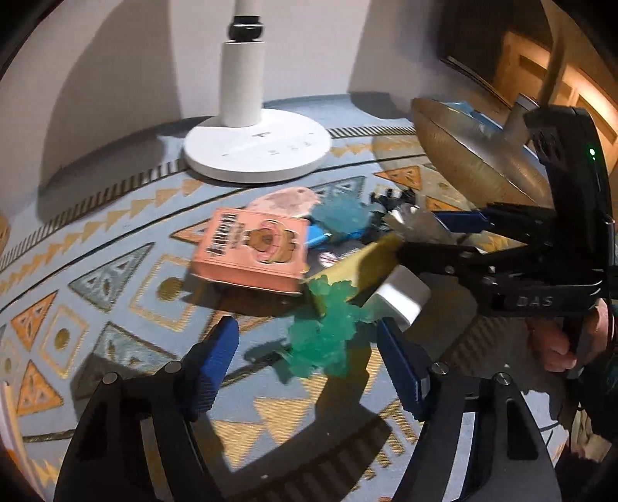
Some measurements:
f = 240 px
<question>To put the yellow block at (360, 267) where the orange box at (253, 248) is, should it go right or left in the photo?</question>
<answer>left</answer>
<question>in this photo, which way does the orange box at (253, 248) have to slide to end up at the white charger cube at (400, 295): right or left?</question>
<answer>right</answer>
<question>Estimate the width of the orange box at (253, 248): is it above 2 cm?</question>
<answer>Yes</answer>
